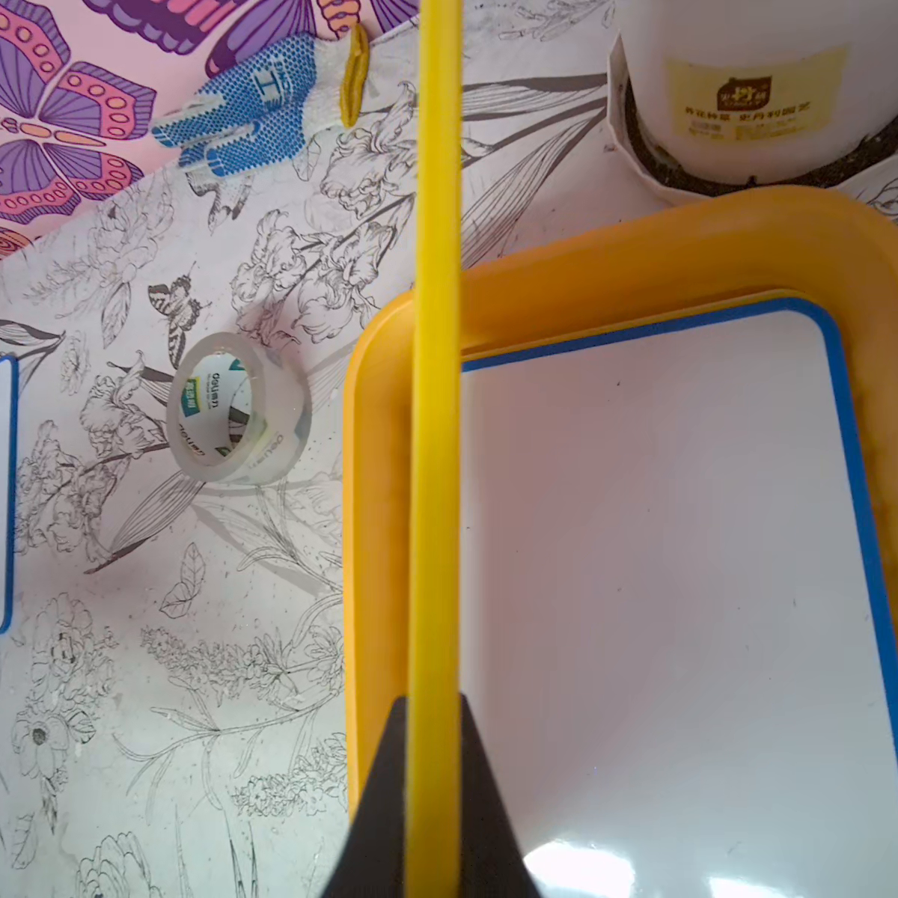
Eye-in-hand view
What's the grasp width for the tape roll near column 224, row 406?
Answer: 111 millimetres
